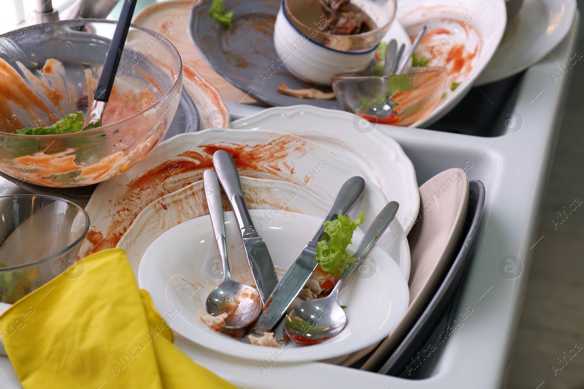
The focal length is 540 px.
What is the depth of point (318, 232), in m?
0.48
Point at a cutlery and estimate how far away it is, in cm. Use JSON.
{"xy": [303, 263], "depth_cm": 45.7}
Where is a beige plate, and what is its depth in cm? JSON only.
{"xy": [429, 249], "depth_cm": 45.9}
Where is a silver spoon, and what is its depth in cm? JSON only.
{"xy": [228, 287], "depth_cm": 44.9}
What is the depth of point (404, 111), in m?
0.67
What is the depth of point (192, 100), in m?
0.62
